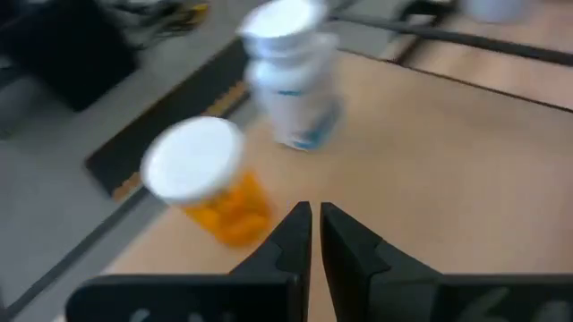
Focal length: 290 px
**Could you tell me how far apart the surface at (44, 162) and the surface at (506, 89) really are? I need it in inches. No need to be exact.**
94

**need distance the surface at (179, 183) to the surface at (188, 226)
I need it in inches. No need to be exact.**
3

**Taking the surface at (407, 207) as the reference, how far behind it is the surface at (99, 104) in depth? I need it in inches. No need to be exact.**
75

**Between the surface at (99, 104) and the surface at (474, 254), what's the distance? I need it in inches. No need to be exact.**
97

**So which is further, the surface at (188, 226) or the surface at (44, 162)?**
surface at (44, 162)

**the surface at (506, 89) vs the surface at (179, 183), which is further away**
surface at (506, 89)

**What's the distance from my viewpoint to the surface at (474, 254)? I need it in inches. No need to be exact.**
6

